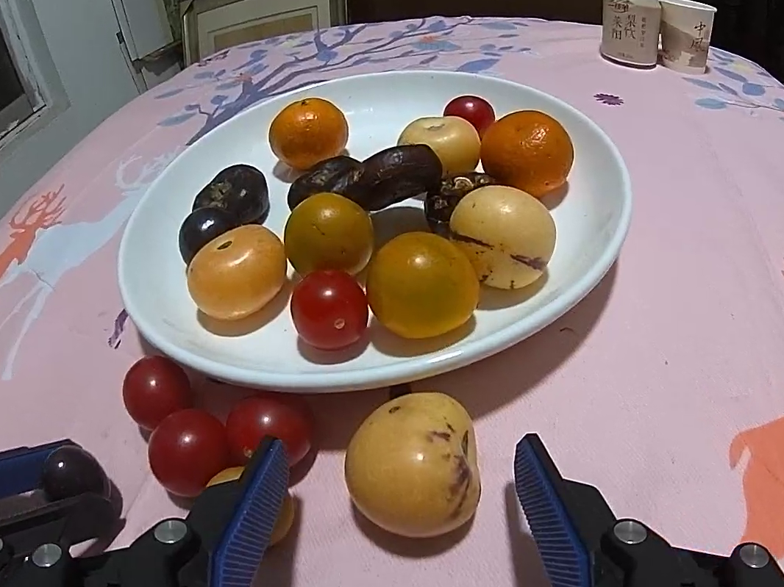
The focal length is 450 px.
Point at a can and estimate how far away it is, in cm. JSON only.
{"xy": [629, 25], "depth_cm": 34.8}
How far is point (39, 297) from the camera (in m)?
0.234
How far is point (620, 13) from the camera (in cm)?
34.5
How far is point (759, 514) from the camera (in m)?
0.109
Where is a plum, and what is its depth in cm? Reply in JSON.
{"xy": [69, 472], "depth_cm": 12.1}
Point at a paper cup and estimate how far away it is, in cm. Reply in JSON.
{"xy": [686, 33], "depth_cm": 33.5}
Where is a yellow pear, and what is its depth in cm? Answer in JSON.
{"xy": [413, 465], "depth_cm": 10.9}
